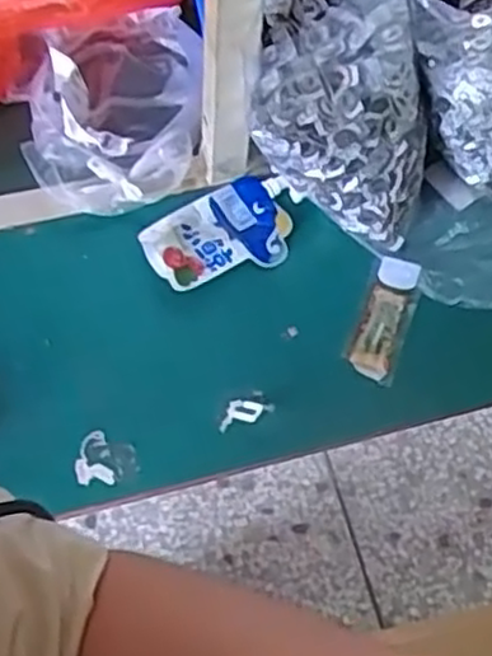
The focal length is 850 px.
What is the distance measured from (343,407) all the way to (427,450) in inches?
33.32

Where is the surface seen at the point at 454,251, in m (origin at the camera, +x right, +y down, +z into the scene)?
(0.215, -0.079, 0.877)

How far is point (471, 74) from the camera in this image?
0.798m

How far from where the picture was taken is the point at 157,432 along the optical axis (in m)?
0.781

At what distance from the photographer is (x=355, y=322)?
0.843 meters

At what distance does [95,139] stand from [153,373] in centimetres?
27.9

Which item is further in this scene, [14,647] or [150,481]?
[150,481]

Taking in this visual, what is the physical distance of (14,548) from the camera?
293mm

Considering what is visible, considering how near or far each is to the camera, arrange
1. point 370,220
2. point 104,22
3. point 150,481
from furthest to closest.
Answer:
point 104,22 → point 370,220 → point 150,481

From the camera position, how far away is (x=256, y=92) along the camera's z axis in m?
0.772

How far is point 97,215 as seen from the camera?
88.5cm

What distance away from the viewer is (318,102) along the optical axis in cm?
76.6

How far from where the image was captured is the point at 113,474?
76.8cm

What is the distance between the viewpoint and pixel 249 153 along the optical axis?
2.908 ft

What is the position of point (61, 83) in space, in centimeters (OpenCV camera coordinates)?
(-20.6, -27.4, 95.4)

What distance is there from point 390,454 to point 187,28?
0.929 meters

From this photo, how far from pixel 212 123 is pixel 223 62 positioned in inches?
3.80

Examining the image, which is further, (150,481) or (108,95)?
(108,95)

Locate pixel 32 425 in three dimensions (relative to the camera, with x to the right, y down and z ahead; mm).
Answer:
(-195, 89, 778)

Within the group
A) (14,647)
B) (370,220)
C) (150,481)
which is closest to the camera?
(14,647)

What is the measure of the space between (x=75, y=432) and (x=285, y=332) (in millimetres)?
222

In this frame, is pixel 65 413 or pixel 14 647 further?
pixel 65 413

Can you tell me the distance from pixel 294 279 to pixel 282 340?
7.3 cm
